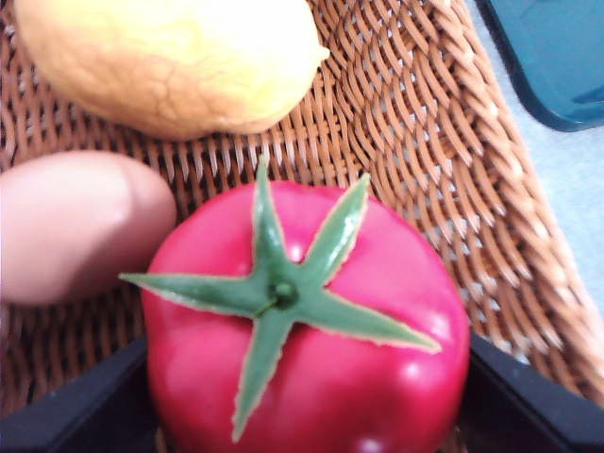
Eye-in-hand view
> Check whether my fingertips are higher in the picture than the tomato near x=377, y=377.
Yes.
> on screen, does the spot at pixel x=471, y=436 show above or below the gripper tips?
In the shot, the spot at pixel x=471, y=436 is below the gripper tips.
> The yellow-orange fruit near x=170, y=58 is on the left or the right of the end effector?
It's left for the yellow-orange fruit near x=170, y=58.
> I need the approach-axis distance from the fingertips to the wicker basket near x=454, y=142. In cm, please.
Still 3.8 cm.
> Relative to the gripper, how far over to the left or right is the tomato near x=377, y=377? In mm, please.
Something like 12 mm to the right.
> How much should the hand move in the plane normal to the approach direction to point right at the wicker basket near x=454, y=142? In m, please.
The gripper should go 0.047 m to the right and 0.048 m up.
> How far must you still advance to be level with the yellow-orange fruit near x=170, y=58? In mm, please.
It's 27 mm.
